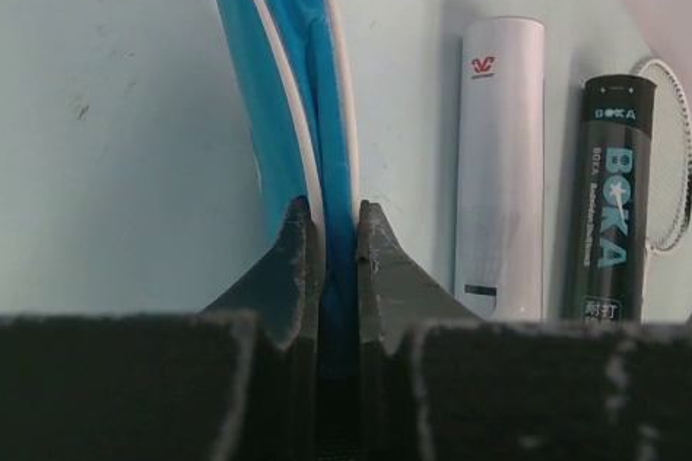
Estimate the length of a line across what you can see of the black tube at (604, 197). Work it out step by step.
Real size ~ 6.5 cm
Edge pixels: (574, 195), (646, 201)
Size in the image = sqrt((646 - 574)**2 + (201 - 195)**2) = 72 px
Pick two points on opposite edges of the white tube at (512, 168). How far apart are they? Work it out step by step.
Real size ~ 6.2 cm
Edge pixels: (459, 168), (543, 169)
Size in the image = sqrt((543 - 459)**2 + (169 - 168)**2) = 84 px
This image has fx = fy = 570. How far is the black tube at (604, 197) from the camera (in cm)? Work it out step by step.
Distance = focal length * real size / size in the image = 570 * 6.5 / 72 = 51.5 cm
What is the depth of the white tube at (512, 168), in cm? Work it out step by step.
Distance = focal length * real size / size in the image = 570 * 6.2 / 84 = 42.1 cm
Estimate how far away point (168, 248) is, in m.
0.315
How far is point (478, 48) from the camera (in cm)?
44.5
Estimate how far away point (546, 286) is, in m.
0.535
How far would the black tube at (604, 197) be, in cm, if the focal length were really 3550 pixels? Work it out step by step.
Distance = focal length * real size / size in the image = 3550 * 6.5 / 72 = 320.5 cm
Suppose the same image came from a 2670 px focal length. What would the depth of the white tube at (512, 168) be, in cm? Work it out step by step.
Distance = focal length * real size / size in the image = 2670 * 6.2 / 84 = 197.1 cm
